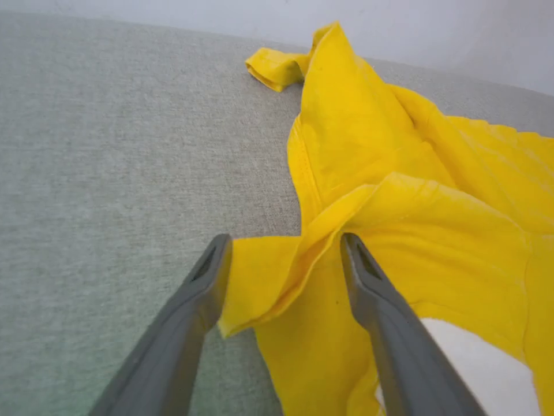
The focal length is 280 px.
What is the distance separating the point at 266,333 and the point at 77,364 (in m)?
0.060

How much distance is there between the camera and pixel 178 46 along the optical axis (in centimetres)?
21.4

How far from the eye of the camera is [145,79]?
0.587 ft

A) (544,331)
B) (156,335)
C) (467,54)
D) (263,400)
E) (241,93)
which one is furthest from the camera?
(467,54)

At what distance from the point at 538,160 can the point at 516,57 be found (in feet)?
1.324

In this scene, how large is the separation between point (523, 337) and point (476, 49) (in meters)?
0.525

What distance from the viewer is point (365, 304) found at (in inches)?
3.05

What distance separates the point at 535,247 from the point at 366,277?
0.470ft

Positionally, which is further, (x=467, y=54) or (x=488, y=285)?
(x=467, y=54)

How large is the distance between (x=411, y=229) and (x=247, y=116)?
0.115m

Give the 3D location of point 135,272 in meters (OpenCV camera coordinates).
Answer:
(-0.053, 0.024, 0.110)

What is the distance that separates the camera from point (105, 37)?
20.2 centimetres

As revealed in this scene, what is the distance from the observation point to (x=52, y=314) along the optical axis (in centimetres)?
9.8

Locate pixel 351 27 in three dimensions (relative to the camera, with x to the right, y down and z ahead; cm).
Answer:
(10.5, -25.6, 38.8)

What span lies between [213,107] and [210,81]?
1.18 inches

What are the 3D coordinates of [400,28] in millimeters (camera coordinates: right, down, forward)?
(183, -268, 401)

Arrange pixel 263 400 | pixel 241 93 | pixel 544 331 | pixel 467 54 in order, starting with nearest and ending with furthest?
1. pixel 263 400
2. pixel 544 331
3. pixel 241 93
4. pixel 467 54

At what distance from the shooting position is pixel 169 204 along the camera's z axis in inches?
5.08

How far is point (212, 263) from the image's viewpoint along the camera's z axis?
89mm

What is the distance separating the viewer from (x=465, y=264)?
5.14 inches

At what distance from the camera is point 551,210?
0.618 ft

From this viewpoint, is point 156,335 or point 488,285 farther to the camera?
point 488,285

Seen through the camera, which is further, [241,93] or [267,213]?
[241,93]
